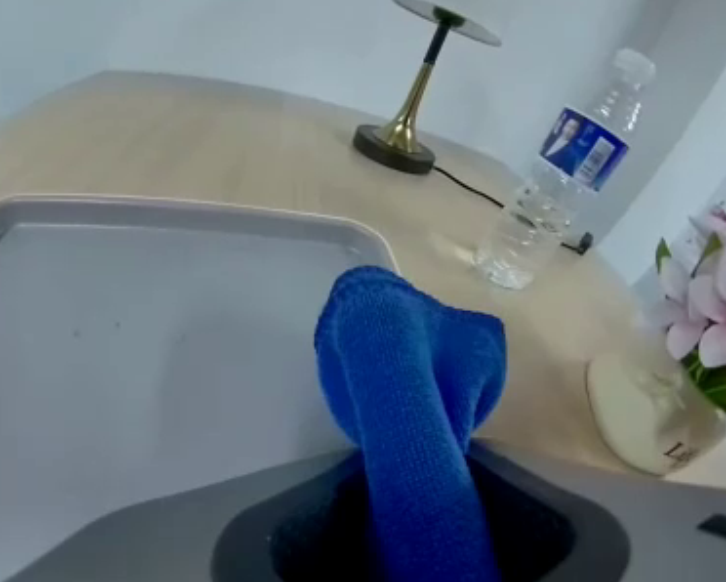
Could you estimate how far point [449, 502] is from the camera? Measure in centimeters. ~7 centimeters
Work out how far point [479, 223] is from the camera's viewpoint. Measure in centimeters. ~35 centimeters
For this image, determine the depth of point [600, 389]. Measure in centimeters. ~17 centimeters
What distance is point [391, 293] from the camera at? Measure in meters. ~0.10 meters
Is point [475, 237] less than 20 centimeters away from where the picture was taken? no
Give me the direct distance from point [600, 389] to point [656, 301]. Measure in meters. ~0.08 meters
